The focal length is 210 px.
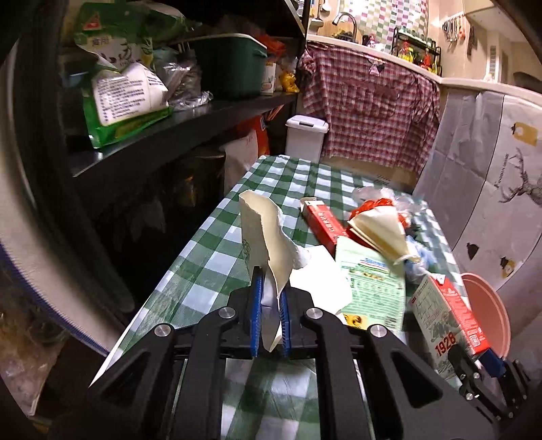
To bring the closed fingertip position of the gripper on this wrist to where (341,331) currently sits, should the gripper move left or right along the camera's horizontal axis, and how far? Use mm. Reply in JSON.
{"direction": "right", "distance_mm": 26}

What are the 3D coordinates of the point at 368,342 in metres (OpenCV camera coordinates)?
(0.035, 0.044, 0.060)

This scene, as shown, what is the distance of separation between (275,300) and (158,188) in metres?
0.424

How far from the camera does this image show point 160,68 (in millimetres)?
214

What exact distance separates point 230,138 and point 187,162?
138 mm

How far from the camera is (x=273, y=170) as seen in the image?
48.1 centimetres

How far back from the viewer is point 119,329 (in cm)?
16.3

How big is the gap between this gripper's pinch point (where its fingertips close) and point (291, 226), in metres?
0.201

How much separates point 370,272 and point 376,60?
3.720ft

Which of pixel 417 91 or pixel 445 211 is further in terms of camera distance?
pixel 417 91

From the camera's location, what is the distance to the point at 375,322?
0.177 meters

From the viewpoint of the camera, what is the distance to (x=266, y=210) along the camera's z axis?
0.125 metres

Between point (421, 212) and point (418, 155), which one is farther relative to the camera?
point (418, 155)

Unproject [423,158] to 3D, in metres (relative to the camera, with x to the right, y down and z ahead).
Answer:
(0.873, -0.354, 0.920)

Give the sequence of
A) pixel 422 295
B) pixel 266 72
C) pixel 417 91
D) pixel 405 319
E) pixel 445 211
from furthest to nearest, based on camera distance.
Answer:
1. pixel 417 91
2. pixel 445 211
3. pixel 266 72
4. pixel 405 319
5. pixel 422 295

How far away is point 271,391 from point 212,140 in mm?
540

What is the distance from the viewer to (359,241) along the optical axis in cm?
24.4

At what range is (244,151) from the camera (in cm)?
57.6

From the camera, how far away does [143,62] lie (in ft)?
0.604

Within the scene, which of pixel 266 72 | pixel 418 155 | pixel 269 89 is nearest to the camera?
pixel 266 72

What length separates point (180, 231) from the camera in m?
0.496

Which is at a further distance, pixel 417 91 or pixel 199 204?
pixel 417 91

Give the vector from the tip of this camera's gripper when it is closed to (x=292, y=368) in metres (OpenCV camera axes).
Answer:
(0.020, 0.106, 0.031)

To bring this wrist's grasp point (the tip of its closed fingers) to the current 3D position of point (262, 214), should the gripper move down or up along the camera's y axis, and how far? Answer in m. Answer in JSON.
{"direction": "up", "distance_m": 0.038}

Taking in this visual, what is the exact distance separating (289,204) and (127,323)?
317mm

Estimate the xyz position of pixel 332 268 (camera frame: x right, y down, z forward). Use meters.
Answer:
(0.055, 0.044, 0.181)

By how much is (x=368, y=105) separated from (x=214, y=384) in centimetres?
121.4
